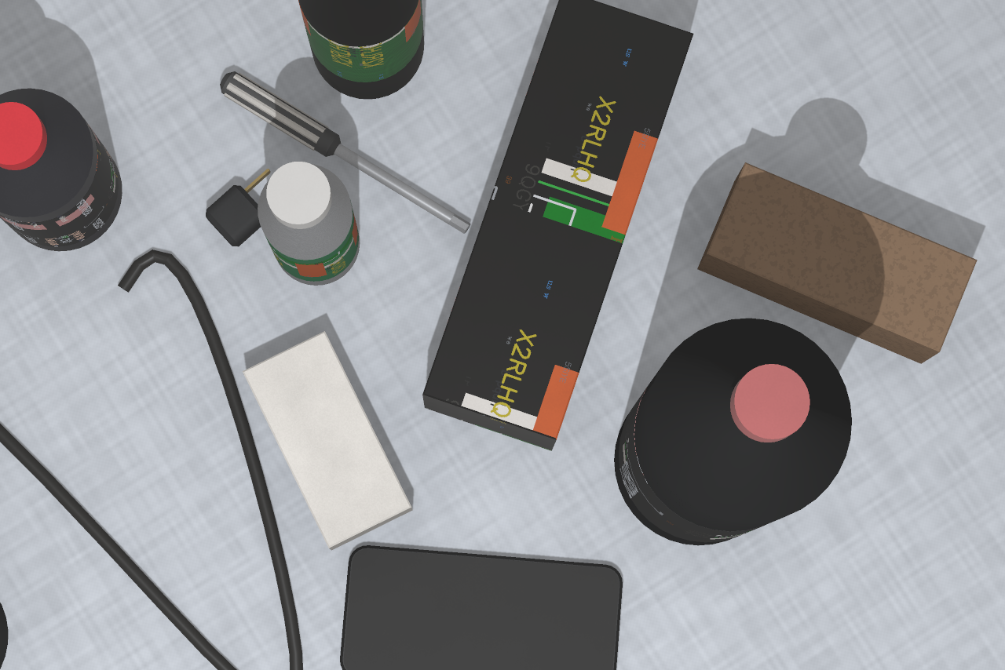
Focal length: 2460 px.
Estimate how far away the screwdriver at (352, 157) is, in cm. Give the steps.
True size: about 15.1 cm
Opposite edges: (222, 78), (467, 228)
Size in pixels = sqrt((467 - 222)^2 + (228 - 78)^2) = 287 px
Depth = focal length * true size / size in pixels = 2460 * 15.1 / 287 = 129.4 cm
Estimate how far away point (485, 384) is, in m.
1.215
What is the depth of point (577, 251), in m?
1.225
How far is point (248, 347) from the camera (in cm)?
128.6
